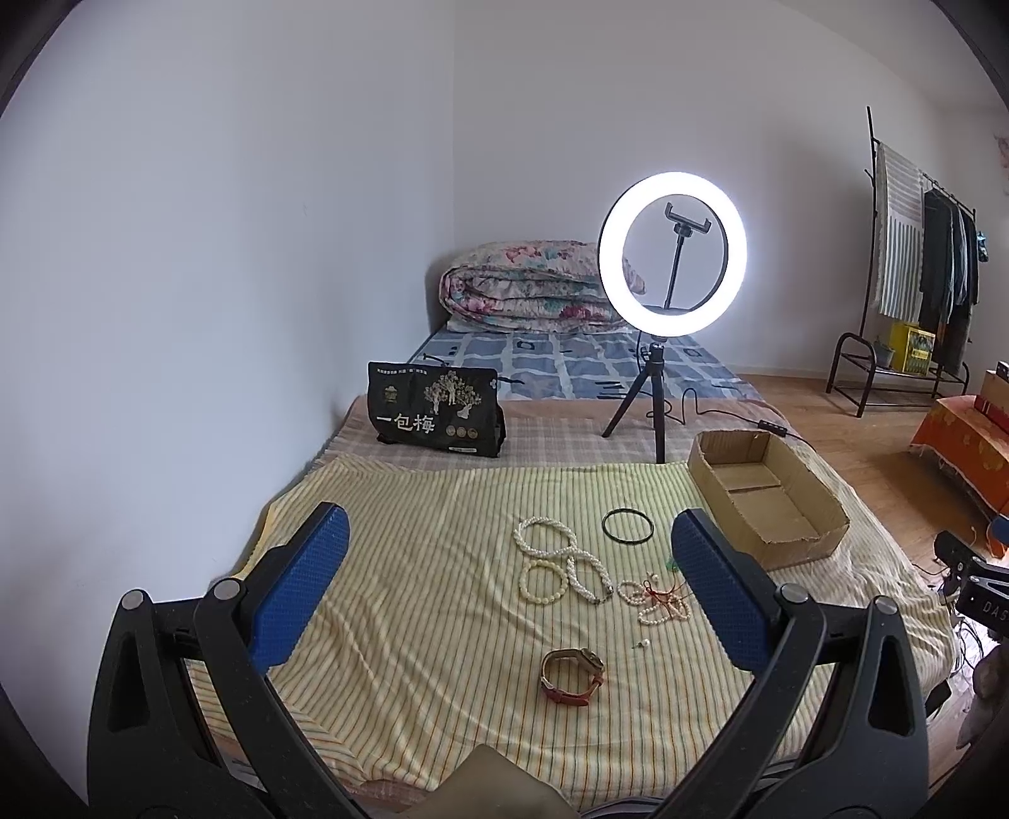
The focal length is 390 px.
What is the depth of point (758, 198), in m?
1.49
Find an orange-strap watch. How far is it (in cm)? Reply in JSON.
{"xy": [572, 676], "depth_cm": 29.3}
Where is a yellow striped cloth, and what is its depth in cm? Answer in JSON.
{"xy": [410, 567], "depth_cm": 41.9}
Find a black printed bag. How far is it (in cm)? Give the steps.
Location: (436, 415)
Endpoints: (431, 448), (442, 362)
Span in pixels = sqrt((442 - 431)^2 + (448 - 362)^2) = 87 px
Real span ≈ 15.0 cm
Depth = focal length * real span / span in pixels = 390 * 15.0 / 87 = 67.2 cm
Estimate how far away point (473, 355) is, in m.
1.18
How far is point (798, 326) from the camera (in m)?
1.74
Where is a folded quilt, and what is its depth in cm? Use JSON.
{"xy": [523, 292], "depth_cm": 136.1}
